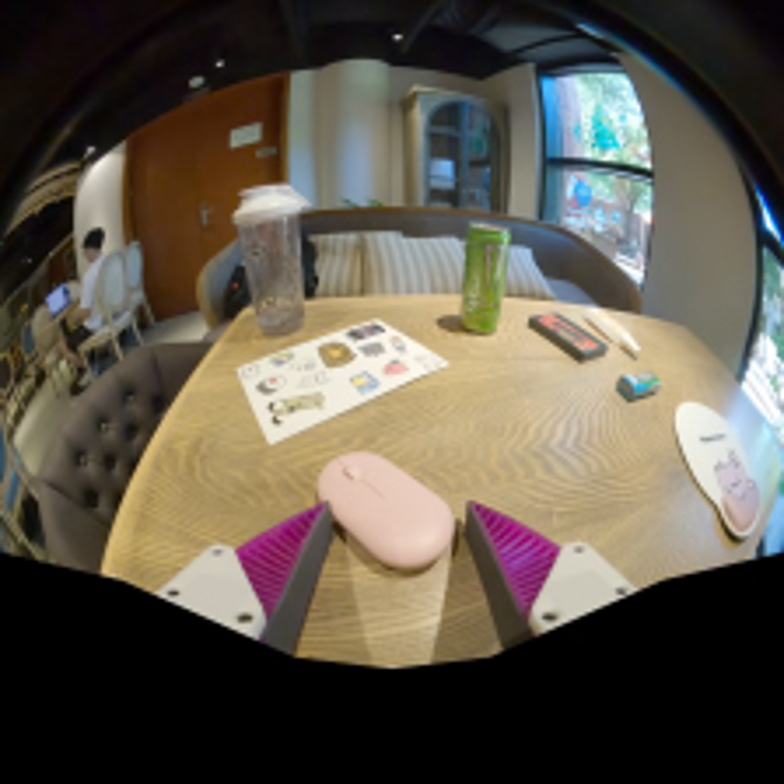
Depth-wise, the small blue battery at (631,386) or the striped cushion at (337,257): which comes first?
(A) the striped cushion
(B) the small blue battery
(B) the small blue battery
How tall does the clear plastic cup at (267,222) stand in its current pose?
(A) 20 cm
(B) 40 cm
(A) 20 cm
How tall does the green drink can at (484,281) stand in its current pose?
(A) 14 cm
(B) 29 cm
(A) 14 cm
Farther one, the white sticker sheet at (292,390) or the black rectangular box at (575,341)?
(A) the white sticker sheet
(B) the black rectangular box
(B) the black rectangular box
